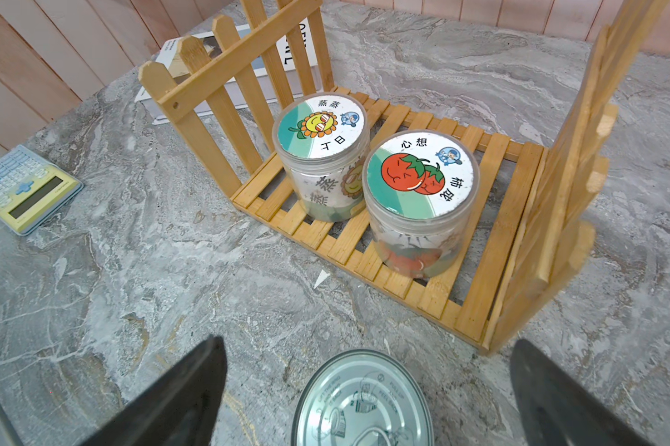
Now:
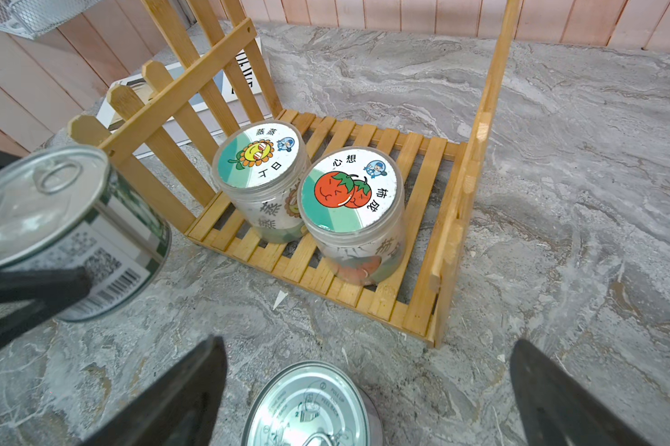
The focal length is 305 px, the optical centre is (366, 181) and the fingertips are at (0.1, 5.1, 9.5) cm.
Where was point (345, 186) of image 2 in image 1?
[415, 170]
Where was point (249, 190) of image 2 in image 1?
[309, 161]
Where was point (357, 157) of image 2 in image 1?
[428, 141]
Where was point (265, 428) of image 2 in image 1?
[317, 411]
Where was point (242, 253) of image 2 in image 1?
[287, 226]
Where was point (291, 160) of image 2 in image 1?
[356, 136]
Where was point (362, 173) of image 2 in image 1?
[434, 159]
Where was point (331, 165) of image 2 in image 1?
[399, 146]
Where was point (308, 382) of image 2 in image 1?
[365, 371]
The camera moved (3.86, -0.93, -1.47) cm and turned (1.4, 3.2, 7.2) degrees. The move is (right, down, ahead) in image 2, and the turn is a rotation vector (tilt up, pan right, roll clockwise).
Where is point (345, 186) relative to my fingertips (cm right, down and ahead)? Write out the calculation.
Match in image 1: (415, 170)
Lens distortion: small
With the camera's turn undone = (415, 170) rotated by (-1.4, -3.2, -7.2) degrees = (396, 173)
Parallax in x = 396 − 345 = 51 px
Pixels from centre = 396 − 366 = 30 px
Depth = (focal length × move right − pixels from centre × move ahead) ÷ parallax = (305 × 3.86 − 30 × (-1.47)) ÷ 51 = (1177.3 − (-44.1)) ÷ 51 = 1221.4 ÷ 51 = 23.9 cm
Right of the camera = (x − centre x) × depth ÷ focal length = (345 − 366) × 23.9 ÷ 305 = -1.6 cm
Down from the camera = (y − centre y) × depth ÷ focal length = (186 − 181) × 23.9 ÷ 305 = 0.4 cm
Offset = (right, down, depth) − fingertips = (-1.6, 0.4, 23.9) − (0.1, 5.1, 9.5) = (-1.7, -4.7, 14.4) cm
Between the fingers? no
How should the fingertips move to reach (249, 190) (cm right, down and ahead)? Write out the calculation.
Match in image 1: (309, 161)
Lens distortion: small
With the camera's turn undone = (309, 161) rotated by (-1.4, -3.2, -7.2) degrees = (290, 177)
Parallax in x = 290 − 249 = 41 px
Pixels from centre = 290 − 366 = -76 px
Depth = (focal length × move right − pixels from centre × move ahead) ÷ parallax = (305 × 3.86 − (-76) × (-1.47)) ÷ 41 = (1177.3 − 111.72) ÷ 41 = 1065.58 ÷ 41 = 26.0 cm
Right of the camera = (x − centre x) × depth ÷ focal length = (249 − 366) × 26.0 ÷ 305 = -10.0 cm
Down from the camera = (y − centre y) × depth ÷ focal length = (190 − 181) × 26.0 ÷ 305 = 0.8 cm
Offset = (right, down, depth) − fingertips = (-10.0, 0.8, 26.0) − (0.1, 5.1, 9.5) = (-10.1, -4.3, 16.5) cm
Between the fingers? no
